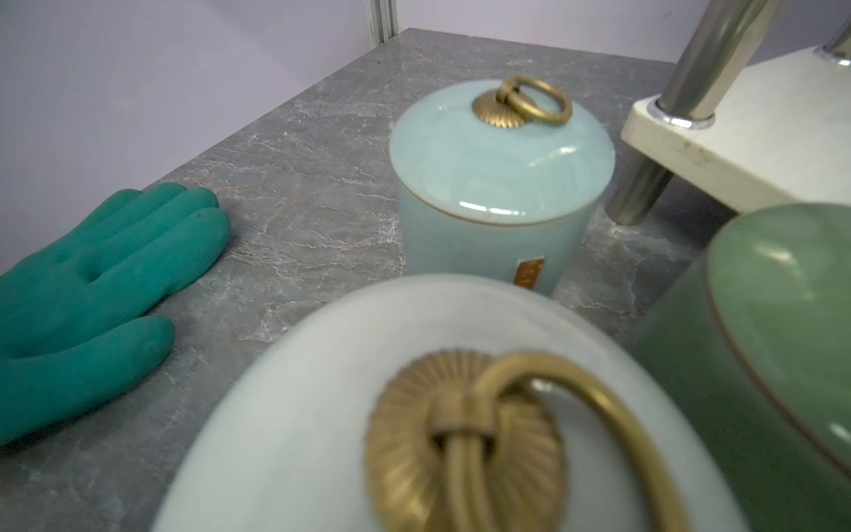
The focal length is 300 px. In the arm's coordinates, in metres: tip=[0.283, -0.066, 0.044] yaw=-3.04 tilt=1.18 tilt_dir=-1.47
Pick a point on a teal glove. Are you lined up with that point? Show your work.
Teal glove: at (92, 285)
Where the gripper would land if lowered straight down: (428, 454)
Gap right in the picture: about -0.177 m
Gap up in the picture: about 0.069 m
Picture right, in the arm's axes = (cos(yaw), sin(yaw)) = (cos(-3.04), sin(-3.04)) = (-0.995, -0.101)
Picture up, in the arm's axes = (-sin(yaw), cos(yaw)) = (0.101, -0.995)
Move = gap right * picture right + gap up * picture up = -0.177 * (-0.995, -0.101) + 0.069 * (0.101, -0.995) = (0.183, -0.051) m
Target = tip + move = (0.283, -0.066) + (0.183, -0.051) = (0.466, -0.117) m
Length of the move = sqrt(0.183^2 + (-0.051)^2) = 0.190 m
Lined up (within 0.02 m)? 0.190 >= 0.02, so no
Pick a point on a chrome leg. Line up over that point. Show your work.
Chrome leg: at (639, 193)
Where the gripper would land if lowered straight down: (428, 454)
Gap right in the picture: about 0.129 m
Gap up in the picture: about 0.124 m
Picture right, in the arm's axes = (cos(yaw), sin(yaw)) = (cos(-3.04), sin(-3.04)) = (-0.995, -0.101)
Picture up, in the arm's axes = (-sin(yaw), cos(yaw)) = (0.101, -0.995)
Move = gap right * picture right + gap up * picture up = 0.129 * (-0.995, -0.101) + 0.124 * (0.101, -0.995) = (-0.116, -0.136) m
Target = tip + move = (0.283, -0.066) + (-0.116, -0.136) = (0.167, -0.202) m
Length of the move = sqrt((-0.116)^2 + (-0.136)^2) = 0.179 m
Lined up already (within 0.02 m)? 0.179 >= 0.02, so no
